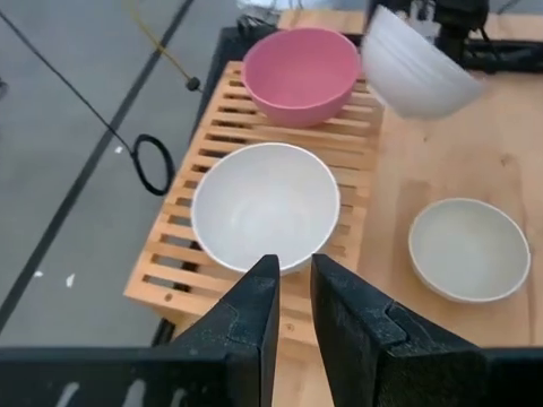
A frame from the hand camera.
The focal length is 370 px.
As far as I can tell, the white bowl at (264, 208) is 418 mm from the camera.
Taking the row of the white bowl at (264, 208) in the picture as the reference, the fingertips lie below it.
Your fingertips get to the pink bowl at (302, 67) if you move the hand 34 mm right, 65 mm up and 438 mm forward.
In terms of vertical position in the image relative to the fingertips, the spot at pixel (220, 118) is further up.
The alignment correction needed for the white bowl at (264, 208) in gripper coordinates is 17 mm left and 89 mm down.
